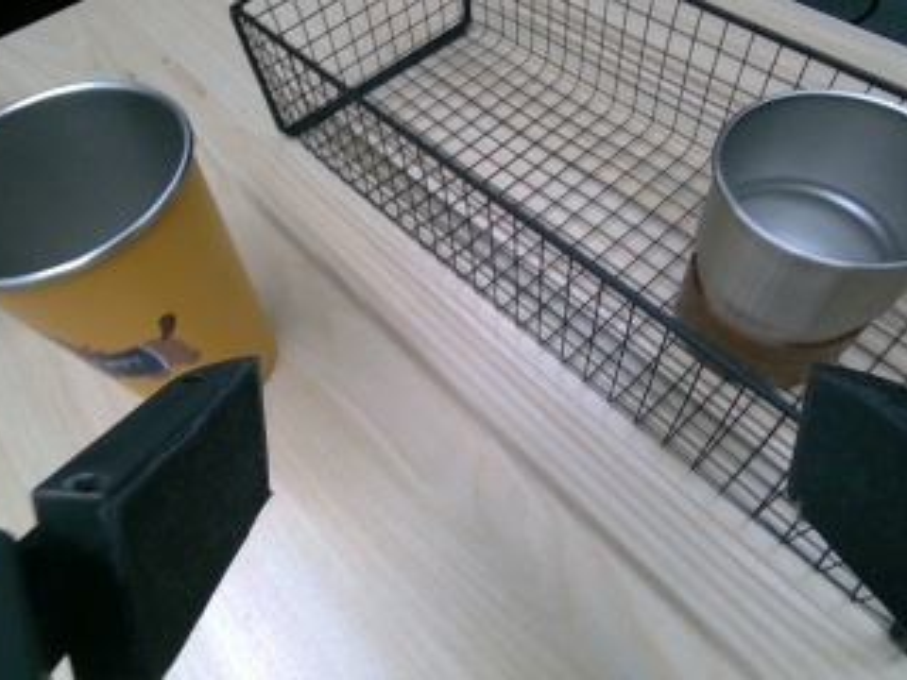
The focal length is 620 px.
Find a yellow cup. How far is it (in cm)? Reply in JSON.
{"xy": [60, 219], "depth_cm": 22.5}
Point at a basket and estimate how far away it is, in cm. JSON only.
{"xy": [514, 120], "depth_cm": 34.3}
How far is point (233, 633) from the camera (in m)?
0.215
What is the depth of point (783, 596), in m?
0.206
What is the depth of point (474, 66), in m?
0.369
